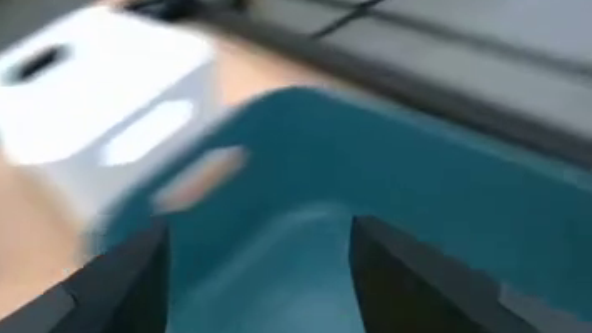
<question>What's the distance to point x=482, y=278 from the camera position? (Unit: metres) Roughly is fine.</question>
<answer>0.08 m or so.</answer>
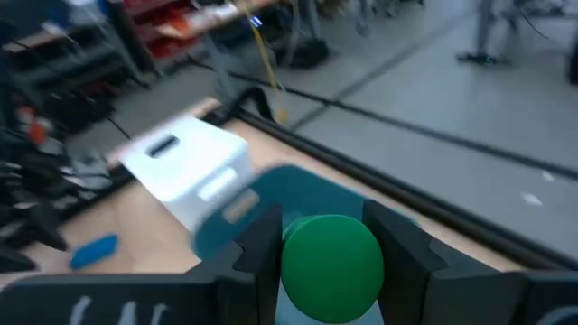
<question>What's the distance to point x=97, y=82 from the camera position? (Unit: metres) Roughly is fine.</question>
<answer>3.33 m or so.</answer>
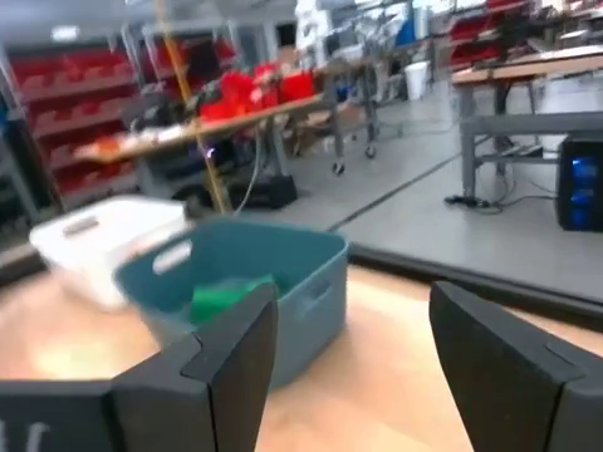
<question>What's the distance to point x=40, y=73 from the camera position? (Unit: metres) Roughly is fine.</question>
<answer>3.38 m or so.</answer>
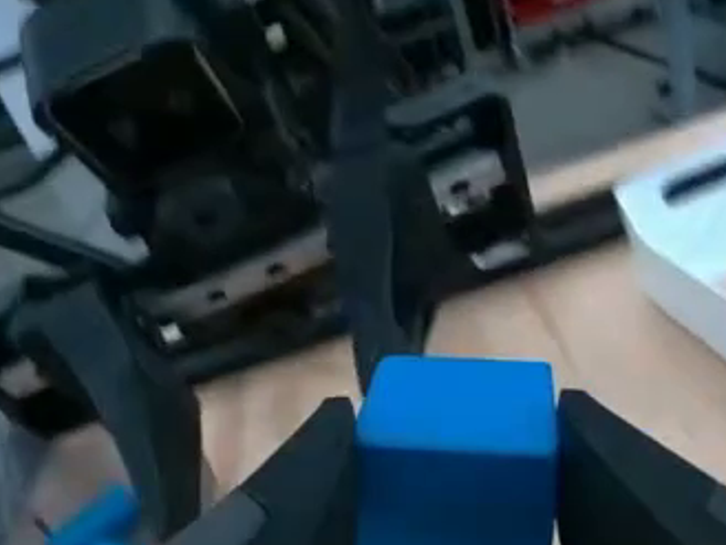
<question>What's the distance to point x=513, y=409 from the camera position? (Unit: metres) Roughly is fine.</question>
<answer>0.11 m or so.</answer>
